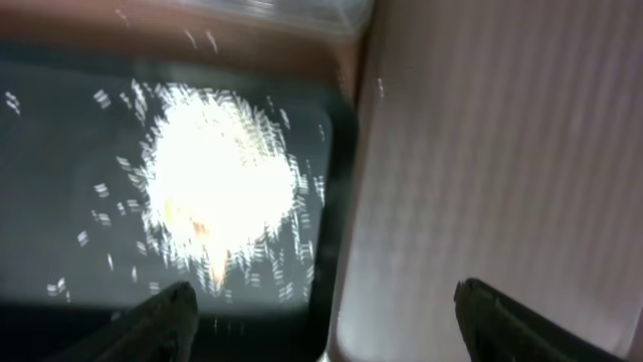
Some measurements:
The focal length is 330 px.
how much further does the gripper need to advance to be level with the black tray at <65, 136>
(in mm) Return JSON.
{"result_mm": 127}
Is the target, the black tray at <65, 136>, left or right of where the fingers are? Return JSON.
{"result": "left"}
